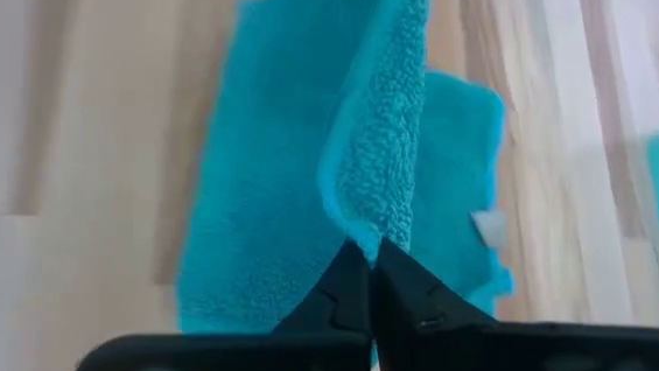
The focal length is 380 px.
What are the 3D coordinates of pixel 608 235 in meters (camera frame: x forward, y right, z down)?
(0.277, 0.202, 0.036)

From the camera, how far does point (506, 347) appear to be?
0.120 ft

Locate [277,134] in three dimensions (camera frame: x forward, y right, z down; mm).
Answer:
(185, -26, -25)

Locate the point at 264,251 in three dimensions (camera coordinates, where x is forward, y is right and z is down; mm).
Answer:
(171, -30, 30)

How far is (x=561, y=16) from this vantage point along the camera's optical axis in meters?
0.317

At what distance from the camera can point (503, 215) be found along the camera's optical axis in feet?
0.789

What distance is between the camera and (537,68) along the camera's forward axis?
289 millimetres

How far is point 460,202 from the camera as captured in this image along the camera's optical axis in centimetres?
22.5

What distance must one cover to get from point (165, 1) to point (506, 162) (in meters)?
0.224

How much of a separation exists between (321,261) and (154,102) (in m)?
0.107

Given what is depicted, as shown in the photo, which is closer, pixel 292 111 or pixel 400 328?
pixel 400 328

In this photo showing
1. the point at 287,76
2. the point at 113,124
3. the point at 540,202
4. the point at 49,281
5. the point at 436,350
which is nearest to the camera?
the point at 436,350

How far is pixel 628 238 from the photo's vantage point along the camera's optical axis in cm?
28.5

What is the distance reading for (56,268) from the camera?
5.73 inches

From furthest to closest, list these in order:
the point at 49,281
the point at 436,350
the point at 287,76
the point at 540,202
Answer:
1. the point at 540,202
2. the point at 287,76
3. the point at 49,281
4. the point at 436,350

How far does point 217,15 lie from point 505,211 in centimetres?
20.6

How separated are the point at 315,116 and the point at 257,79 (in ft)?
0.116

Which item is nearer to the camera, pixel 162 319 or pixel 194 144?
pixel 162 319

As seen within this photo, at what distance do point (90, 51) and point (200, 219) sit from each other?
0.091 meters

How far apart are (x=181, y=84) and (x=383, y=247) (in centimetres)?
13.7

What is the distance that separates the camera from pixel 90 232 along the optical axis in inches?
6.02

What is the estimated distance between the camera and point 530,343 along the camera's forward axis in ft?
0.115

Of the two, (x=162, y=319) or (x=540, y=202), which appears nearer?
(x=162, y=319)
